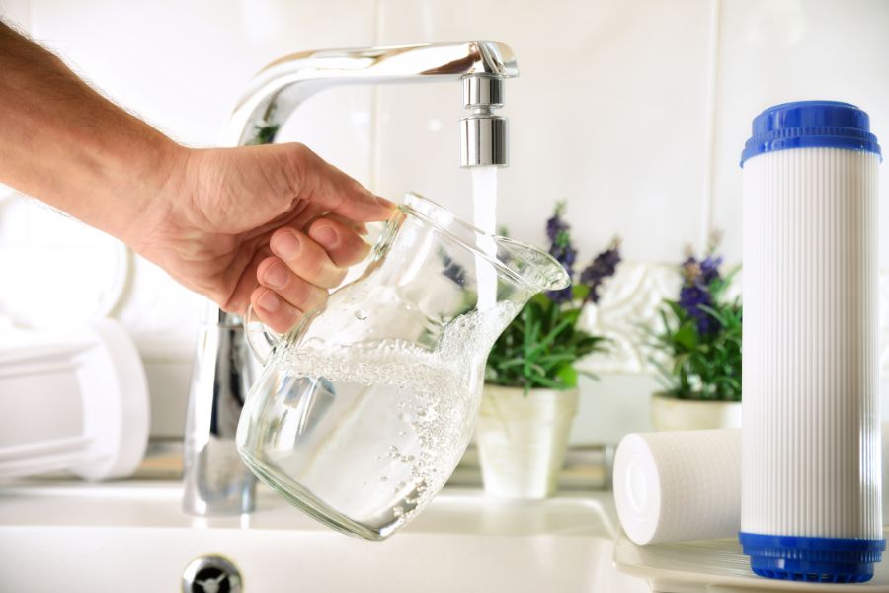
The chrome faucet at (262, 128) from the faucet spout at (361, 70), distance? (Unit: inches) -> roughly 4.1in
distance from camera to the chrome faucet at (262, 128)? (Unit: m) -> It's roughly 0.867m from the lens.
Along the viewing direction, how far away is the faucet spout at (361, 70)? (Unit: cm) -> Looks like 79.9cm.
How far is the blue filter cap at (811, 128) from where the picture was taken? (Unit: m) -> 0.665m, roughly.
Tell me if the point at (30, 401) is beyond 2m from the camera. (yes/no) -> No.
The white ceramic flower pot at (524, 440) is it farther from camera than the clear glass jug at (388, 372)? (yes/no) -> Yes.
